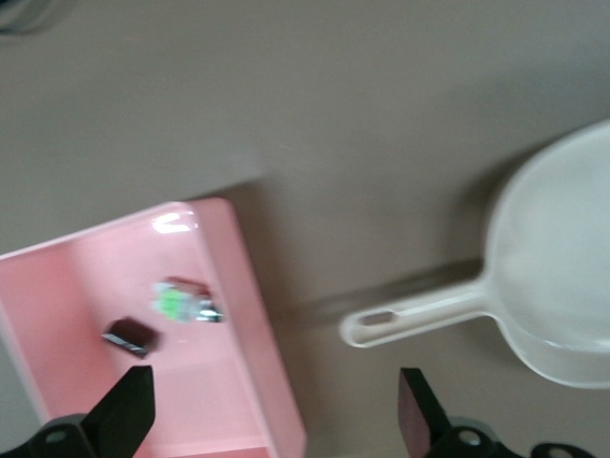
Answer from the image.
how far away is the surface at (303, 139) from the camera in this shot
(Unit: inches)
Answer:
16.2in from the camera.
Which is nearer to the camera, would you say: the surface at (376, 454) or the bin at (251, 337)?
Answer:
It looks like the bin at (251, 337) is nearer.
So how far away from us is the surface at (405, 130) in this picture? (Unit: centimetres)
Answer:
That's 39.3cm.
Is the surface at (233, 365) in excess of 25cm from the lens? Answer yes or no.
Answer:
yes
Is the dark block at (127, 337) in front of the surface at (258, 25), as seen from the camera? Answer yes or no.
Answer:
no
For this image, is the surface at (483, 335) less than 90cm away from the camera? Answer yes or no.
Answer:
yes
